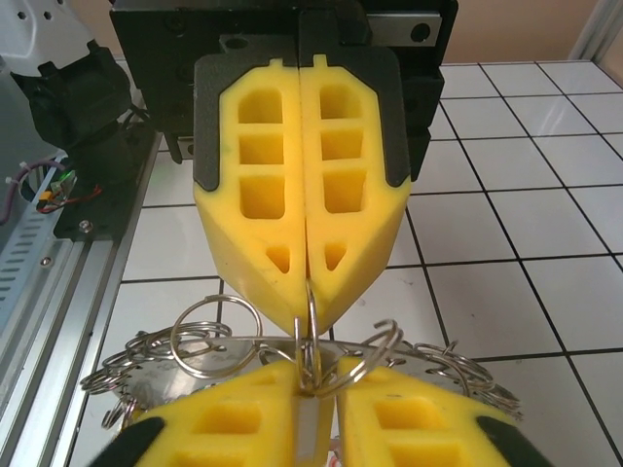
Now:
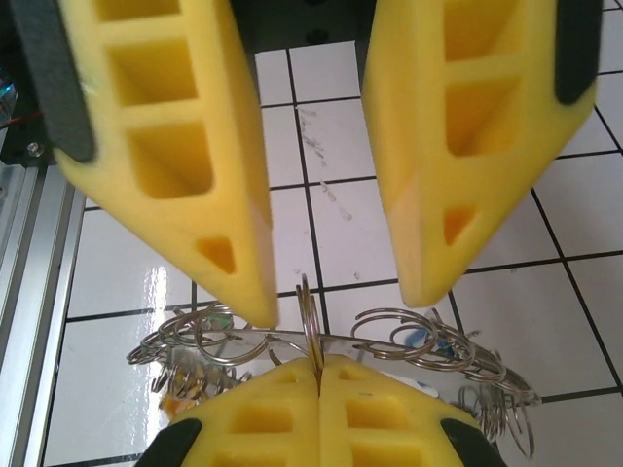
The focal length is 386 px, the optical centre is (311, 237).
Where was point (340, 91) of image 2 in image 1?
hidden
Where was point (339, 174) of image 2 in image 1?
hidden
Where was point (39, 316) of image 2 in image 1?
[65, 382]
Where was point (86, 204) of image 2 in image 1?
[123, 277]
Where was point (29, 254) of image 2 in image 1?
[65, 321]
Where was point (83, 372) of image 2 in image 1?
[99, 442]
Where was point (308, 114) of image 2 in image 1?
hidden
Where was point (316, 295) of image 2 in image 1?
hidden
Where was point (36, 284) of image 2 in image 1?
[67, 351]
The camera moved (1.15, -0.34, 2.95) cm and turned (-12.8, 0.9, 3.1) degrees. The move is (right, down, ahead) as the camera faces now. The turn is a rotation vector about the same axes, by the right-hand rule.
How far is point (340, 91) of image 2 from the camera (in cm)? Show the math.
In image 1: hidden, so can't triangulate
Estimated depth ≈ 39.5 cm
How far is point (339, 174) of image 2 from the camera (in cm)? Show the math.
In image 1: hidden, so can't triangulate
Estimated depth ≈ 35.0 cm
